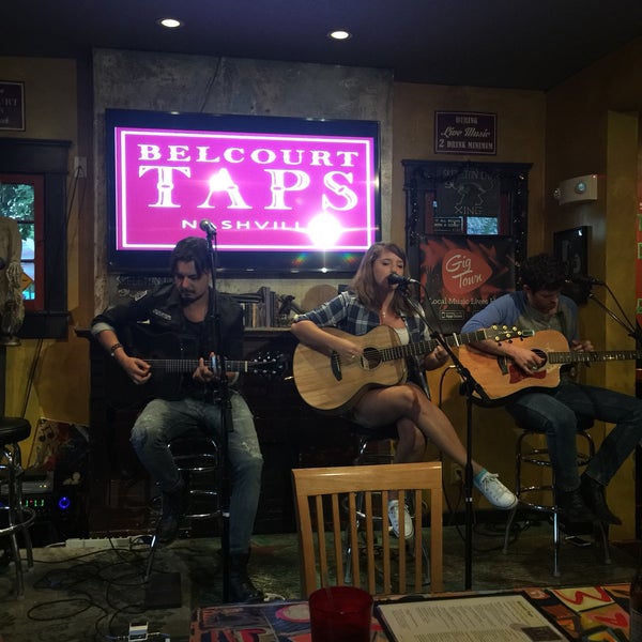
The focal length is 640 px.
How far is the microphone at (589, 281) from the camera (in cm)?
283.8
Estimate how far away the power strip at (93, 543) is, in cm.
320.5
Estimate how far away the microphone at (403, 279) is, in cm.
240.8
